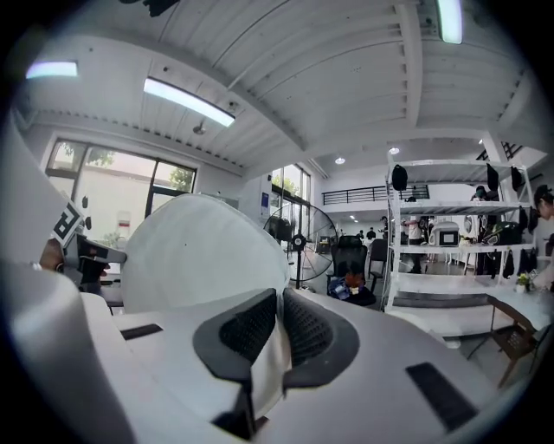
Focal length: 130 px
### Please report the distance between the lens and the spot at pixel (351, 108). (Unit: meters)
About 1.449 meters from the camera.

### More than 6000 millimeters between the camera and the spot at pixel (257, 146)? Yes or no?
no

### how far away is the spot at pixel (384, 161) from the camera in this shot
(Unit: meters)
Somewhere near 5.305 meters.

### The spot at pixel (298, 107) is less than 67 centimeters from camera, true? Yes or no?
no

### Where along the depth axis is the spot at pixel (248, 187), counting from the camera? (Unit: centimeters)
Its depth is about 387.9 centimeters.

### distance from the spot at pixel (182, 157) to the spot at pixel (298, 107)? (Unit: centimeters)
approx 265.7 centimeters

